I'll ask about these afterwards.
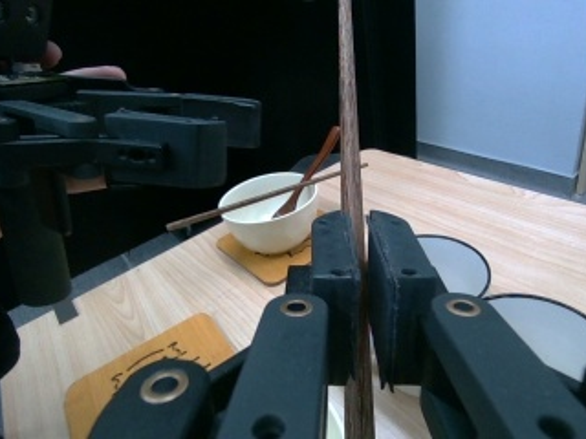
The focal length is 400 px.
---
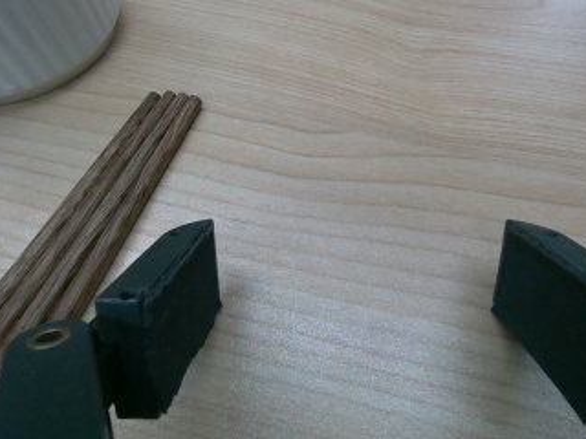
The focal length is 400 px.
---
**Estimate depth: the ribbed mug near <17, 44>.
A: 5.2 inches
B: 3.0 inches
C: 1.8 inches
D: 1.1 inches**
A

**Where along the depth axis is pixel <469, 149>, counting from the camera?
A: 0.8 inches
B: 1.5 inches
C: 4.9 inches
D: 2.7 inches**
C

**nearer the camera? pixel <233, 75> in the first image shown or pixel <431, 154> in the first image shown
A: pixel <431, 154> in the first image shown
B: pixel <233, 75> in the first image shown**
B

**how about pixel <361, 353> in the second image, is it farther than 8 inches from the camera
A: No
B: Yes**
A

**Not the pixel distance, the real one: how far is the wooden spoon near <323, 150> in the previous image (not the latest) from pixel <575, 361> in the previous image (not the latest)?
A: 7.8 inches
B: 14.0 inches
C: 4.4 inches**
B

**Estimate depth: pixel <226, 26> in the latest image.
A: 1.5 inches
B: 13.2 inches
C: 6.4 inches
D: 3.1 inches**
C

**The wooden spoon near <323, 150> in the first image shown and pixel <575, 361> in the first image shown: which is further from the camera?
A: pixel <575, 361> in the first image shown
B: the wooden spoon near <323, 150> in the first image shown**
B

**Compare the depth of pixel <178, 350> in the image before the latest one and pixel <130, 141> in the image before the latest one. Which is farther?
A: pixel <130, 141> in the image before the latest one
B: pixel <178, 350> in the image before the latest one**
B

